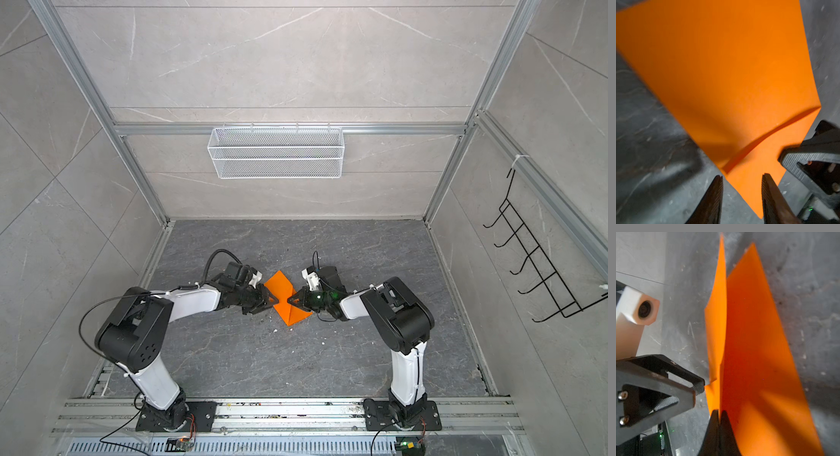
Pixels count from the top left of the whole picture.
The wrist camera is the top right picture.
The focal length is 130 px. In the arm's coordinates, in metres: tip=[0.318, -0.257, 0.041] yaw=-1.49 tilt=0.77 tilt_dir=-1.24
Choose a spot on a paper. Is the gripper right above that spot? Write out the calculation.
Paper: pixel (718, 79)
Spot straight below the gripper: (730, 174)
Error right in the picture ≈ -0.005 m
Error up in the picture ≈ 0.069 m
Picture right, in the arm's axes = (cos(yaw), sin(yaw)) = (cos(-1.49), sin(-1.49)) = (0.081, -0.997)
Picture up, in the arm's axes = (-sin(yaw), cos(yaw)) = (0.997, 0.081)
Move = error right × picture right + error up × picture up = -0.005 × (0.081, -0.997) + 0.069 × (0.997, 0.081) = (0.068, 0.011) m
New position = tip + move = (0.318, -0.257) + (0.068, 0.011) = (0.386, -0.246) m
Distance to move = √(0.068² + 0.011²) = 0.069 m
Lined up (within 0.02 m)? 0.069 ≥ 0.02, so no
